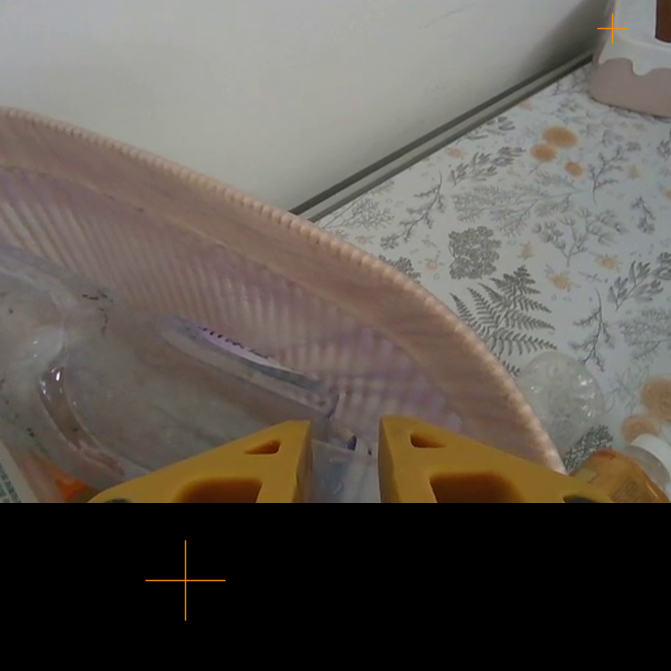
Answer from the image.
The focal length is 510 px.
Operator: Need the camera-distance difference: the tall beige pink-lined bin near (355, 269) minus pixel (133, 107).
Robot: -10.0 in
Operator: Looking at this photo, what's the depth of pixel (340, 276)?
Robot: 5.1 in
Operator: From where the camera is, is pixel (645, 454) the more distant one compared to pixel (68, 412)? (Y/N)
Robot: Y
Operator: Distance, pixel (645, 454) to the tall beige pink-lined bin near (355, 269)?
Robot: 13.2 in
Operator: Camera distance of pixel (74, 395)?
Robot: 6.4 in
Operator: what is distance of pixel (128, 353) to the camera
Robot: 6.6 in
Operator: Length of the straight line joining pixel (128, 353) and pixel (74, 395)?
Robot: 0.8 in
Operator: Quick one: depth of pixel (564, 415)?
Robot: 15.9 in
